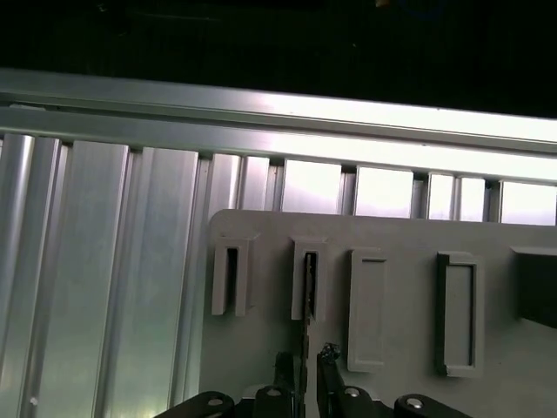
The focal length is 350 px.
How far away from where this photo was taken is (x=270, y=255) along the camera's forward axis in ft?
0.591

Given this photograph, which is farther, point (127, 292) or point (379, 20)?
point (379, 20)

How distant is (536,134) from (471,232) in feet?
0.221

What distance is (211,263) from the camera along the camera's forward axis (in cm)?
18.2

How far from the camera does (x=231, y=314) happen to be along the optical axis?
0.179 m

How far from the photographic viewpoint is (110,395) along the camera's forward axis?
7.16 inches

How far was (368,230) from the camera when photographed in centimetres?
18.0

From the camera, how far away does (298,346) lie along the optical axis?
17.7 centimetres

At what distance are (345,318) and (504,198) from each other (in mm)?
109

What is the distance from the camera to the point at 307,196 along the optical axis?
0.187 metres

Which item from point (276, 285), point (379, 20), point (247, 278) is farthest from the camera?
point (379, 20)

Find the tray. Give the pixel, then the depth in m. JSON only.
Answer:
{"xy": [392, 236], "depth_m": 0.180}

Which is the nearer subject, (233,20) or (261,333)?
(261,333)

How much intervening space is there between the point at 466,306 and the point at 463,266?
0.020m

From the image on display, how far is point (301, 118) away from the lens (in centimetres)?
18.8

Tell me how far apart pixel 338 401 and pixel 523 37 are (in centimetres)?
112.3

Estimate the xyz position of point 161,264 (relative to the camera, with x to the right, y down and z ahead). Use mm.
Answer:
(-62, 27, 185)

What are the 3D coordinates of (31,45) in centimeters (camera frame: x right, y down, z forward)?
(-64.1, -43.9, 89.1)
